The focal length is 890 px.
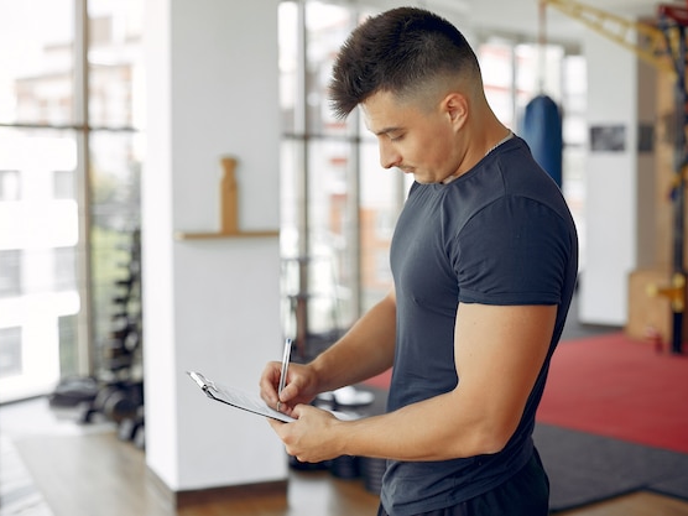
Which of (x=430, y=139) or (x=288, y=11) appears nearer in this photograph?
(x=430, y=139)

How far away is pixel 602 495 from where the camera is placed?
4.24m

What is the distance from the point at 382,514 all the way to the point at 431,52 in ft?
2.76

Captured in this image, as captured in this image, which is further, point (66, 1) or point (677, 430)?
point (66, 1)

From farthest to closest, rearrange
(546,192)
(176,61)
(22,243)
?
(22,243) > (176,61) > (546,192)

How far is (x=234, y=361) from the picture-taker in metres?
4.26

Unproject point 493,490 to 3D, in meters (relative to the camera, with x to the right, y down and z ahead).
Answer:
(0.25, 0.39, 1.50)

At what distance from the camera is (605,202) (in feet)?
29.9

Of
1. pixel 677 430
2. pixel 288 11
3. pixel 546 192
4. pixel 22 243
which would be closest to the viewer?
pixel 546 192

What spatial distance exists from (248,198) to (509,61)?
734cm

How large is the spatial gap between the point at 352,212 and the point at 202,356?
494cm

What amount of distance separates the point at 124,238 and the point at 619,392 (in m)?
3.97

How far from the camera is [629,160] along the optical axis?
888cm

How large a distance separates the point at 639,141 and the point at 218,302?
19.6 ft

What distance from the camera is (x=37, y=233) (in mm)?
6696

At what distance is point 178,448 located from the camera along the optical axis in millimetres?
4166

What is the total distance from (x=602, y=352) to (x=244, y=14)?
502 centimetres

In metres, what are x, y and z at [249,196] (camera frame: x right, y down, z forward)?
(-0.45, -0.30, 4.29)

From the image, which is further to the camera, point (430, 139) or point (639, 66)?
point (639, 66)

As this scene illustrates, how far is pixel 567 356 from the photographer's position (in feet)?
25.3

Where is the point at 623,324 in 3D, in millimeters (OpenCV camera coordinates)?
(2836, 679, 9118)

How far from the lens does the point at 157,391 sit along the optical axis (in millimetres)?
4391

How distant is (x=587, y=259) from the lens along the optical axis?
9287 millimetres
